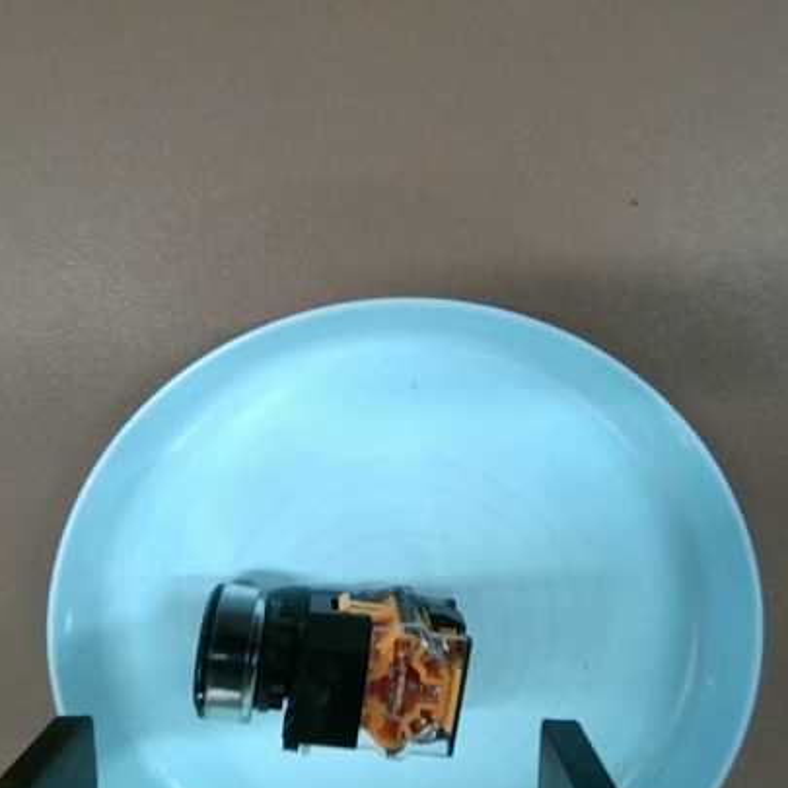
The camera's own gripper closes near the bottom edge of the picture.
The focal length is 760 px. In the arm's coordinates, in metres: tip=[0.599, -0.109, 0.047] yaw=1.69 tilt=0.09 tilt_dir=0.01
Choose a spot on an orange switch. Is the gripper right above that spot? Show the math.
Orange switch: pixel (358, 672)
Going straight down, the gripper lands at: (323, 712)
Error right in the image ≈ 0.009 m
Error up in the image ≈ 0.010 m
Image right, in the arm's axes = (cos(yaw), sin(yaw)) = (cos(1.69), sin(1.69)) = (-0.119, 0.993)
Image up, in the arm's axes = (-sin(yaw), cos(yaw)) = (-0.993, -0.119)
Move = error right · image right + error up · image up = 0.009 · (-0.119, 0.993) + 0.010 · (-0.993, -0.119) = (-0.011, 0.008) m
Target = tip + move = (0.599, -0.109) + (-0.011, 0.008) = (0.588, -0.101) m
Length of the move = √((-0.011)² + 0.008²) = 0.014 m
Lined up (within 0.02 m)? 0.014 < 0.02, so yes
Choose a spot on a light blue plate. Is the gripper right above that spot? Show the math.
Light blue plate: pixel (514, 390)
Going straight down, the gripper lands at: (323, 712)
Error right in the image ≈ 0.050 m
Error up in the image ≈ 0.077 m
Image right, in the arm's axes = (cos(yaw), sin(yaw)) = (cos(1.69), sin(1.69)) = (-0.119, 0.993)
Image up, in the arm's axes = (-sin(yaw), cos(yaw)) = (-0.993, -0.119)
Move = error right · image right + error up · image up = 0.050 · (-0.119, 0.993) + 0.077 · (-0.993, -0.119) = (-0.082, 0.040) m
Target = tip + move = (0.599, -0.109) + (-0.082, 0.040) = (0.517, -0.069) m
Length of the move = √((-0.082)² + 0.040²) = 0.091 m
Lined up (within 0.02 m)? 0.091 ≥ 0.02, so no
